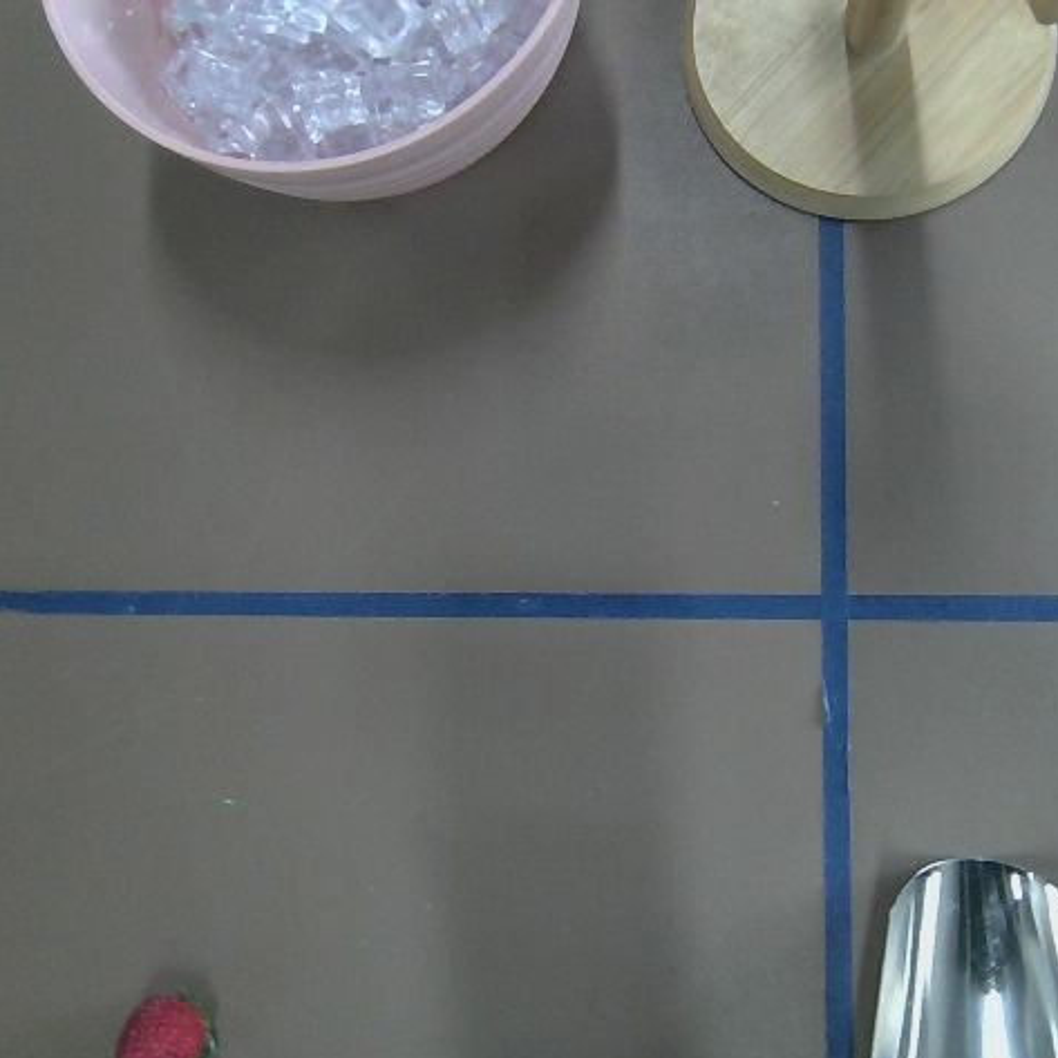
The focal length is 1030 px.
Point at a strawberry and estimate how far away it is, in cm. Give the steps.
Location: (168, 1034)
Edge pixels: (119, 1033), (215, 1033)
Span in pixels = 215 - 119 = 96 px
True span ≈ 3.4 cm
Depth = focal length * true span / span in pixels = 1030 * 3.4 / 96 = 36.5 cm
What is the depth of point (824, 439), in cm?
40.9
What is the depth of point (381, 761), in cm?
41.0
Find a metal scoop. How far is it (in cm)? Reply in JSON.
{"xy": [996, 976], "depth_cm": 36.4}
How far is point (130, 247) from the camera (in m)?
0.444
